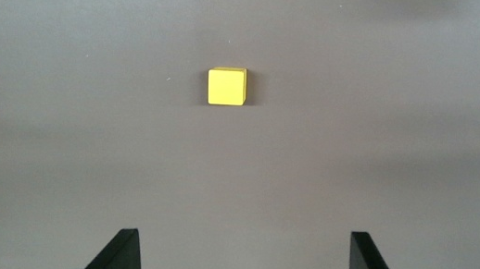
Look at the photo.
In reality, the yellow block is 5 cm wide.
